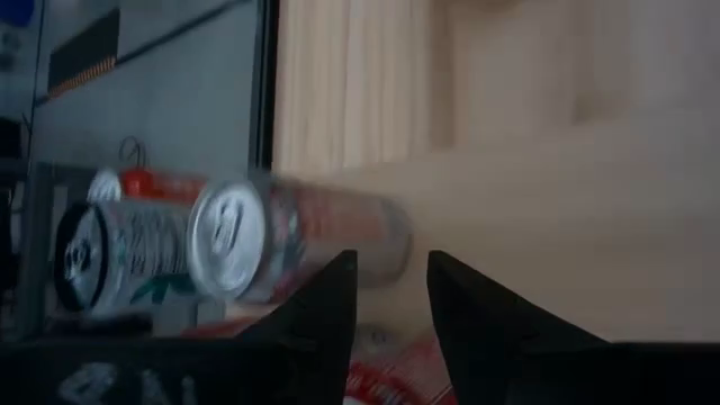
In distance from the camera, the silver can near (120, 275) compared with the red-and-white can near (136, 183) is closer.
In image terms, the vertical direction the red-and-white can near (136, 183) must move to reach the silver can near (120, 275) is down.
